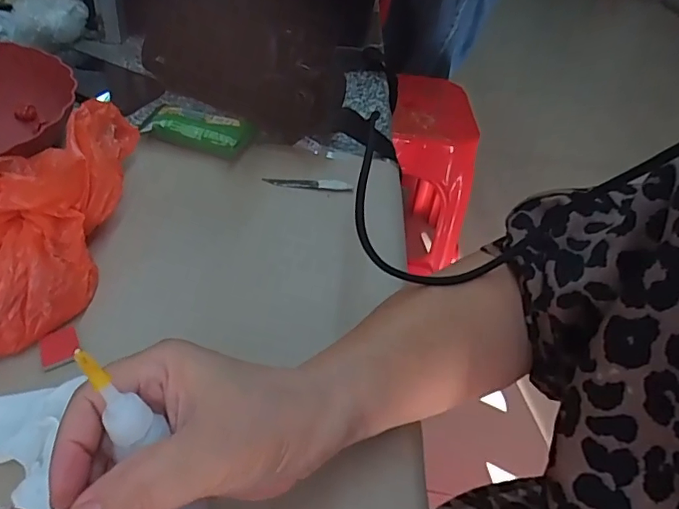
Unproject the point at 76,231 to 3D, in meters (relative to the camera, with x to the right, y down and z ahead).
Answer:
(-0.188, -0.016, 0.326)

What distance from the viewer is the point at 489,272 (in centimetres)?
32.8

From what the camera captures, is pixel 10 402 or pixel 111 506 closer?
pixel 111 506

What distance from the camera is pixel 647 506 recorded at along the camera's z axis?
0.25 metres

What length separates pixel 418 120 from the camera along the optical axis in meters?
1.08

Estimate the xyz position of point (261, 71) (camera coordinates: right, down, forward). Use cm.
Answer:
(-8.9, -20.7, 52.9)

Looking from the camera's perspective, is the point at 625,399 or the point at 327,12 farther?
the point at 327,12

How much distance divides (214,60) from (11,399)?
0.41 meters

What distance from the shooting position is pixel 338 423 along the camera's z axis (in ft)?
0.74

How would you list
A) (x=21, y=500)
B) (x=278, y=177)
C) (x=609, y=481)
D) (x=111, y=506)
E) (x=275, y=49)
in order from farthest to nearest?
1. (x=275, y=49)
2. (x=278, y=177)
3. (x=609, y=481)
4. (x=21, y=500)
5. (x=111, y=506)

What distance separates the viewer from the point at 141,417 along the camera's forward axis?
190mm

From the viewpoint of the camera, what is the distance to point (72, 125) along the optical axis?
322 mm

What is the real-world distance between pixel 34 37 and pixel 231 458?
2.041ft

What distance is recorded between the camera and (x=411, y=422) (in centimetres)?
29.6

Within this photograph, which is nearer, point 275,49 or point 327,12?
point 275,49

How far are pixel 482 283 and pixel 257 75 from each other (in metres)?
0.35

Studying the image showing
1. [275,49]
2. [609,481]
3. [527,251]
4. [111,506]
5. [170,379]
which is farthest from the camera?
[275,49]

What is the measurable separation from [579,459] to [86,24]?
70.0 centimetres

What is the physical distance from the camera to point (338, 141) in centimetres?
51.3

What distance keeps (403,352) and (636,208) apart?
14.0 centimetres

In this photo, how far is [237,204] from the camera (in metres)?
0.43

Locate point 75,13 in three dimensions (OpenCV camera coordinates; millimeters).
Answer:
(-352, -320, 581)

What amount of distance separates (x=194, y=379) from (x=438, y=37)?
4.060 ft
